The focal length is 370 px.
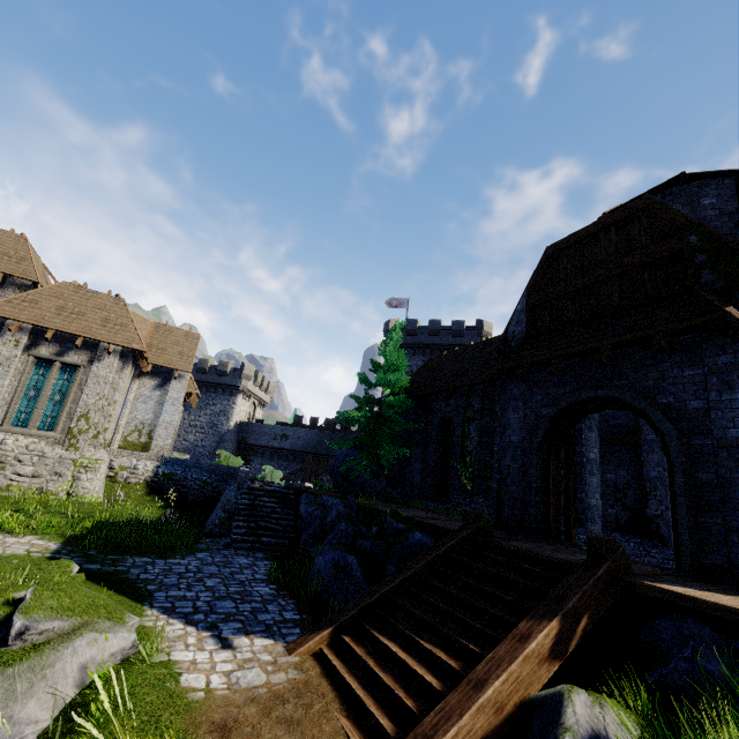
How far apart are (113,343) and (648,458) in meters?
25.9

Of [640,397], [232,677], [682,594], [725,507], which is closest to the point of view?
[682,594]

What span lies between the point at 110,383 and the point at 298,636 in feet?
59.5

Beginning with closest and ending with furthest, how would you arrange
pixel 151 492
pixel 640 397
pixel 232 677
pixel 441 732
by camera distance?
pixel 441 732, pixel 232 677, pixel 640 397, pixel 151 492

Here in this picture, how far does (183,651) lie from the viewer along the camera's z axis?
585 cm

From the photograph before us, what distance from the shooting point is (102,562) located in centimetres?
946

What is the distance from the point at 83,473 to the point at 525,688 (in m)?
20.7

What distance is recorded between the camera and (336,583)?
8.70 metres

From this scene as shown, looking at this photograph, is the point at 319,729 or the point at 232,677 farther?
the point at 232,677

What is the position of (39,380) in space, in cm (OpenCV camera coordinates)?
(-1630, 54, 1827)

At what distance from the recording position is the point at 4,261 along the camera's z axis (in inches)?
812

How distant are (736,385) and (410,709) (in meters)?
8.11

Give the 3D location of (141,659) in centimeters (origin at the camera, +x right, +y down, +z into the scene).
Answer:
(-338, 430, 547)

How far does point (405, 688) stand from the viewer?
5094mm

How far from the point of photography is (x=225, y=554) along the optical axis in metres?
11.9

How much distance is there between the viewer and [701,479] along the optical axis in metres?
7.30

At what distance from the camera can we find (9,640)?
4.96 metres

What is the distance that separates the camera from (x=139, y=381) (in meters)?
22.7

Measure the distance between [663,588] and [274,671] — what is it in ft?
19.3

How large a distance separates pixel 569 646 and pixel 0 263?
29.4 metres

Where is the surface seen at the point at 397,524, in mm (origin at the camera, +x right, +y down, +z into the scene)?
(716, 3931, 9352)

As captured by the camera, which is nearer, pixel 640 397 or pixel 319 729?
pixel 319 729

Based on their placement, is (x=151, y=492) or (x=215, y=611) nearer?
(x=215, y=611)
